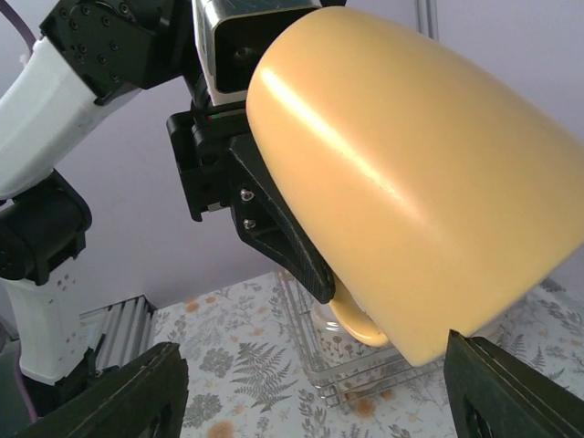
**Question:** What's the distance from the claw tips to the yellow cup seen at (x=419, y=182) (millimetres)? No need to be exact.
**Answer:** 49 mm

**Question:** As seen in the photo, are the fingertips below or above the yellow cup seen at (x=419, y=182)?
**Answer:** below

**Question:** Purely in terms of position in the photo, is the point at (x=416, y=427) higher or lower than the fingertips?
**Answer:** lower

